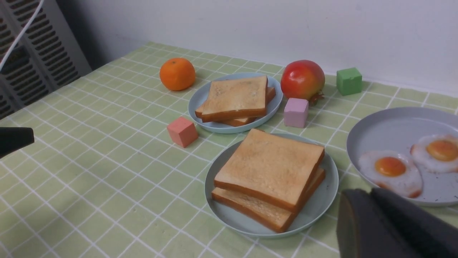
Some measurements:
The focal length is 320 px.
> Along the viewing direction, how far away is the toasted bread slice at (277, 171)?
42.8 cm
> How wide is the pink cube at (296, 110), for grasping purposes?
3.9 cm
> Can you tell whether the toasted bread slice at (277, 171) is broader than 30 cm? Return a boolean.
false
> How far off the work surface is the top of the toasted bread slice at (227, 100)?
3.6 cm
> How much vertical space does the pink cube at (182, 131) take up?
3.4 cm
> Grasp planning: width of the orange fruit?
7.5 cm
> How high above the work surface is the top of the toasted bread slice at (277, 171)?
4.7 cm
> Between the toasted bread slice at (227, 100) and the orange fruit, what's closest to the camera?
the toasted bread slice
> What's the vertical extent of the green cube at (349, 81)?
3.4 cm
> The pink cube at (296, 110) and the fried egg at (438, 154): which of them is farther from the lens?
the pink cube
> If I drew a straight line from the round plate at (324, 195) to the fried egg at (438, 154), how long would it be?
16.6 cm
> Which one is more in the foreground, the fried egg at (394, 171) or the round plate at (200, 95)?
the fried egg
